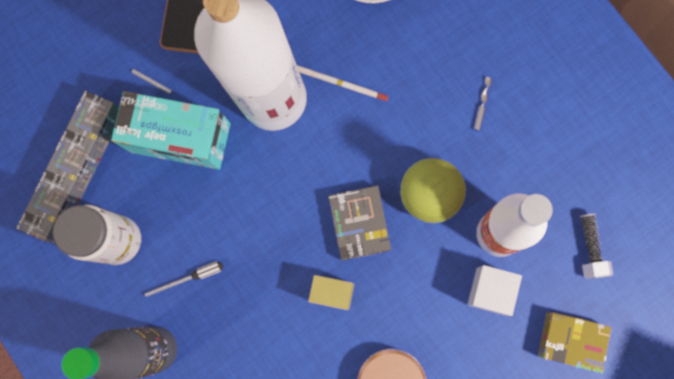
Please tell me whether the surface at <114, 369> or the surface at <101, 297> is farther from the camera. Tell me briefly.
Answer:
Farther: the surface at <101, 297>
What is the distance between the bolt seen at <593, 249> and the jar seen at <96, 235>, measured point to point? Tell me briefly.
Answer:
About 0.595m.
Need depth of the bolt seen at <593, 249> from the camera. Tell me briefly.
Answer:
The camera is 0.889m from the bolt seen at <593, 249>.
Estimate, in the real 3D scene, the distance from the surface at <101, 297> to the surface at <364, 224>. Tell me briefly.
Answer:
My estimate is 0.352m.
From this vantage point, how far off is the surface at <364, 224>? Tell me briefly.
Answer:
About 0.911m from the camera.
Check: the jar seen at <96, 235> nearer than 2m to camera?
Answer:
Yes
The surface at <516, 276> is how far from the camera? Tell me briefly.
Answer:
About 0.848m from the camera.
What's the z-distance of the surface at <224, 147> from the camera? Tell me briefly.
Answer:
0.961m.
